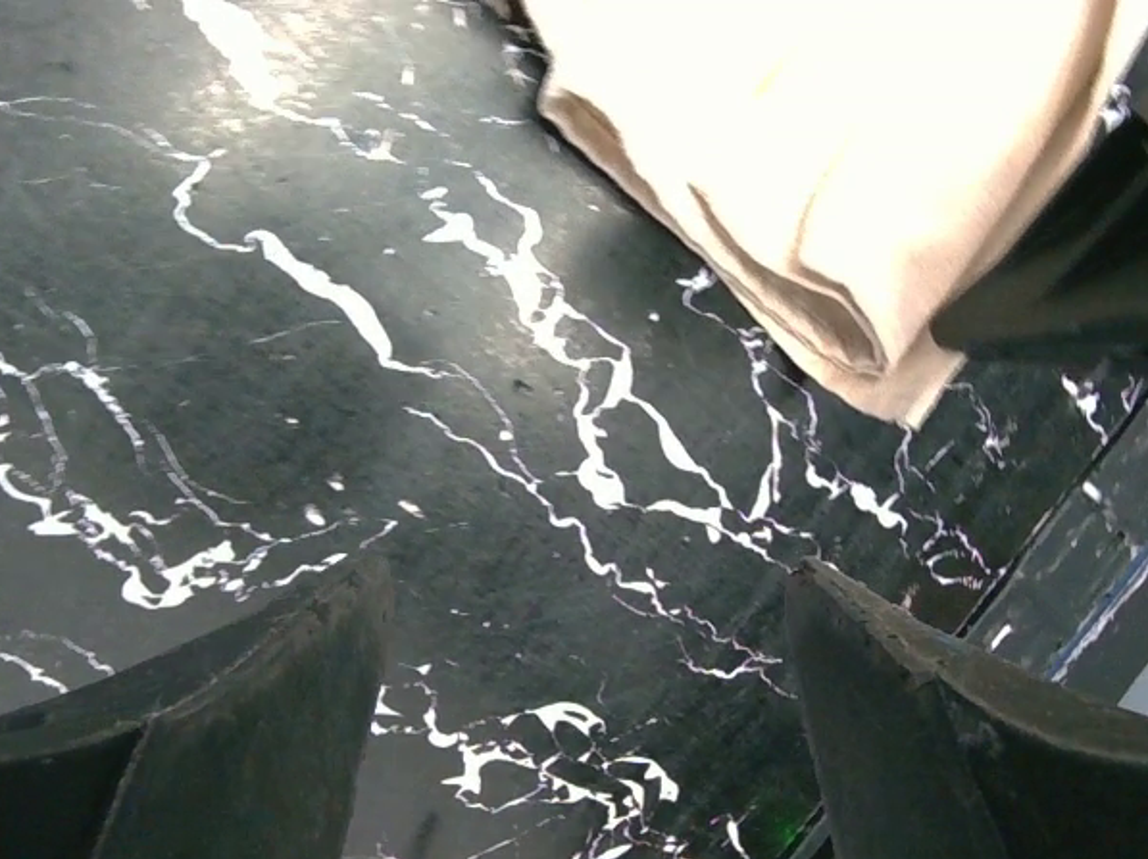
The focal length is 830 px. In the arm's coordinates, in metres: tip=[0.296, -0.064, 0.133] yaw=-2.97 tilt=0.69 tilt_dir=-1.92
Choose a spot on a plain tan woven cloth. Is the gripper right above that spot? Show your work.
Plain tan woven cloth: pixel (843, 135)
Spot straight below the gripper: (442, 422)
Gap right in the image ≈ 0.135 m
Gap up in the image ≈ 0.086 m
Image right, in the arm's axes = (cos(yaw), sin(yaw)) = (cos(-2.97), sin(-2.97)) = (-0.985, -0.171)
Image up, in the arm's axes = (-sin(yaw), cos(yaw)) = (0.171, -0.985)
Move = gap right × image right + gap up × image up = 0.135 × (-0.985, -0.171) + 0.086 × (0.171, -0.985) = (-0.118, -0.108) m
New position = tip + move = (0.296, -0.064) + (-0.118, -0.108) = (0.178, -0.172) m
Length of the move = √((-0.118)² + (-0.108)²) = 0.160 m
Lined up (within 0.02 m)? 0.160 ≥ 0.02, so no
